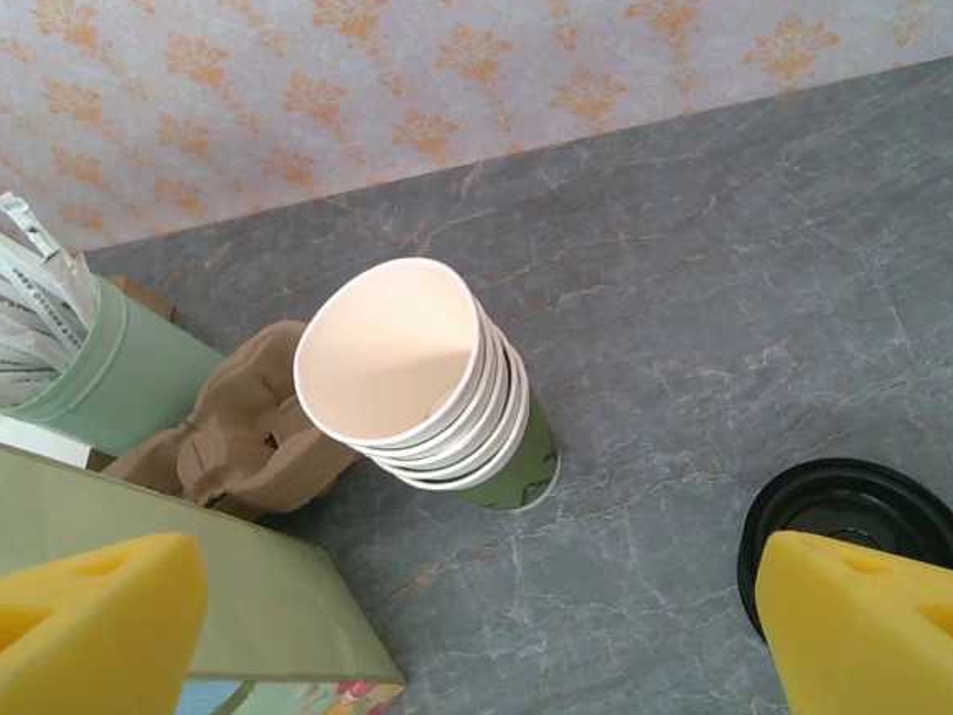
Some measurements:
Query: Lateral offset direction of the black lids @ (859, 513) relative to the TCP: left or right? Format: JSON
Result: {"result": "right"}
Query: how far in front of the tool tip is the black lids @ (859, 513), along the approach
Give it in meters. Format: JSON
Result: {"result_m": 0.156}
